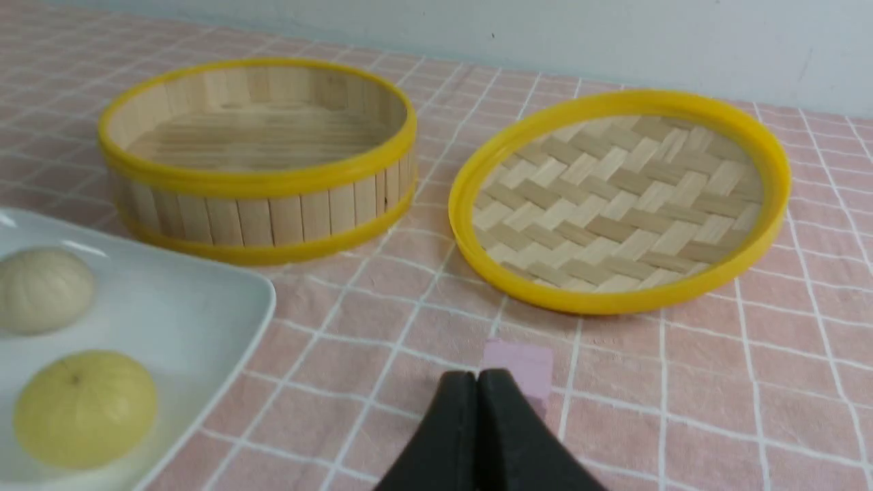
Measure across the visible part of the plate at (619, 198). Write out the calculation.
True size ≈ 21.7 cm
Edges: (450, 221), (789, 184)
Size in pixels = sqrt((789 - 450)^2 + (221 - 184)^2) = 341 px
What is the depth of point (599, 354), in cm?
35.0
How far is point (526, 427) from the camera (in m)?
0.091
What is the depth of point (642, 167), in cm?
46.0
